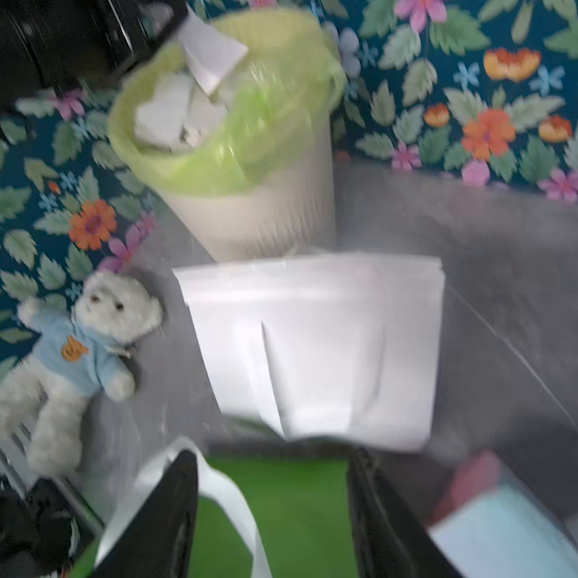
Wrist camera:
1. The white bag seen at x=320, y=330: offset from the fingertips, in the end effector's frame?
1.9 inches right; 3.0 inches down; 6.9 inches forward
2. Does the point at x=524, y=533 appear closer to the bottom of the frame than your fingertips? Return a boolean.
True
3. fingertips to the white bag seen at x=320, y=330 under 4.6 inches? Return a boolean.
False
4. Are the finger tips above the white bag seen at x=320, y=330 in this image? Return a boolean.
False
